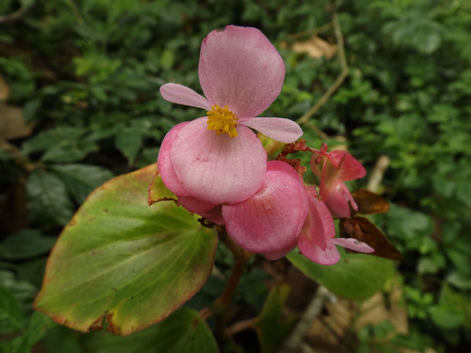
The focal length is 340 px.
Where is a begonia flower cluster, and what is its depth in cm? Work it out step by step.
Location: (240, 157)
Opposite edges: (202, 42), (319, 262)
Span in pixels = √((319 − 202)² + (262 − 42)²) = 249 px
Actual span ≈ 5.6 cm
Depth = focal length × actual span ÷ span in pixels = 340 × 5.6 ÷ 249 = 7.6 cm
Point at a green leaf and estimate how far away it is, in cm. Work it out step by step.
Location: (124, 259)
Opposite edges: (40, 310), (197, 217)
Span in pixels = √((197 − 40)² + (310 − 217)²) = 182 px
Actual span ≈ 5.6 cm
Depth = focal length × actual span ÷ span in pixels = 340 × 5.6 ÷ 182 = 10.5 cm
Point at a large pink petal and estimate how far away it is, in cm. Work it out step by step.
Location: (218, 163)
Opposite edges: (171, 149), (263, 177)
Span in pixels = √((263 − 171)² + (177 − 149)²) = 96 px
Actual span ≈ 2.1 cm
Depth = focal length × actual span ÷ span in pixels = 340 × 2.1 ÷ 96 = 7.4 cm
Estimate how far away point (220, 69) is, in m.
0.074
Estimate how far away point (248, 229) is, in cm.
7.5
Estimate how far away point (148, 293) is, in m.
0.097
